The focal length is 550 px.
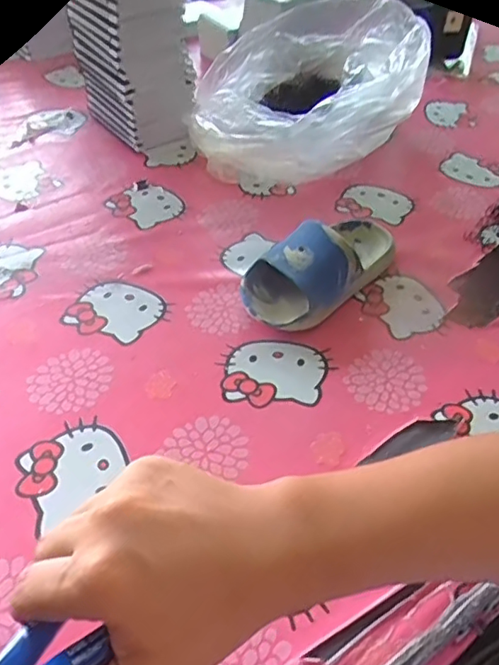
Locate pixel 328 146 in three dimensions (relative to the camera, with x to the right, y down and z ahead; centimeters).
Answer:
(9.0, -21.2, 62.8)

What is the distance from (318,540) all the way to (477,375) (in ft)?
0.958

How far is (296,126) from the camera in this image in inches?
24.30

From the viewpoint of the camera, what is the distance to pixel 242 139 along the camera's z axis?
2.040 ft

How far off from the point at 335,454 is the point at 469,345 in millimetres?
167

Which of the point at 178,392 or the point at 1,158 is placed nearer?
the point at 178,392

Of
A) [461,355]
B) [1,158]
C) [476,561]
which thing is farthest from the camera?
[1,158]

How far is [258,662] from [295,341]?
24.3 cm

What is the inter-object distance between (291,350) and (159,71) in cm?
39.6

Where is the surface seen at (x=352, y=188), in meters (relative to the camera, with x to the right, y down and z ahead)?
(0.123, -0.171, 0.655)

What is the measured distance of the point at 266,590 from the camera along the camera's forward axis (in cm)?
21.3

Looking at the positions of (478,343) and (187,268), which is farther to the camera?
(187,268)

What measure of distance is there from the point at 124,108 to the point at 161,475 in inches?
21.40

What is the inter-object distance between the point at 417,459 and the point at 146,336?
29.0cm

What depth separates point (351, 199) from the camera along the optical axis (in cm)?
62.9

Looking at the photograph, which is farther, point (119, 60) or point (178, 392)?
point (119, 60)

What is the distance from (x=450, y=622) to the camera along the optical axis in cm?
33.0

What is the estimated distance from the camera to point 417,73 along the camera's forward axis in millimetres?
663

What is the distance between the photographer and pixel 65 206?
0.619 meters

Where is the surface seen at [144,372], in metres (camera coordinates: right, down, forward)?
(-0.087, 0.033, 0.459)

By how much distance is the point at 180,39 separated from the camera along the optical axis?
2.108 ft

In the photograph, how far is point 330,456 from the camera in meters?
0.408

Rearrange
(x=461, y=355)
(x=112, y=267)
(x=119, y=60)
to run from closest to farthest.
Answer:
1. (x=461, y=355)
2. (x=112, y=267)
3. (x=119, y=60)
